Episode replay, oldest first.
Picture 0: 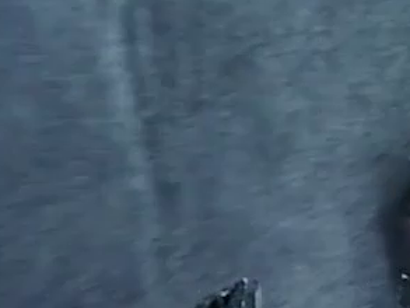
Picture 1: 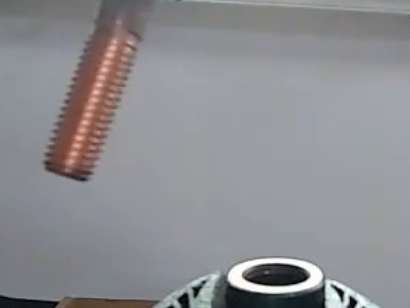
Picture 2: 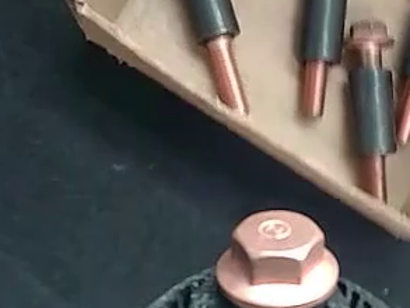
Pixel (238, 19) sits 11.0 inches from the camera.
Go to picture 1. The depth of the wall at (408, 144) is 17.4 inches.
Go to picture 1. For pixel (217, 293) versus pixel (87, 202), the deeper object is pixel (87, 202).
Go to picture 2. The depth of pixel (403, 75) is 11.0 inches.
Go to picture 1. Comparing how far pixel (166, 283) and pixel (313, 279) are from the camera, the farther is pixel (166, 283).
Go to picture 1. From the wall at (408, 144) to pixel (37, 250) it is 11.9 inches.
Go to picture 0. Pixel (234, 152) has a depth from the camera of 6.5 inches.
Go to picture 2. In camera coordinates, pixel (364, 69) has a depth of 10.7 inches.
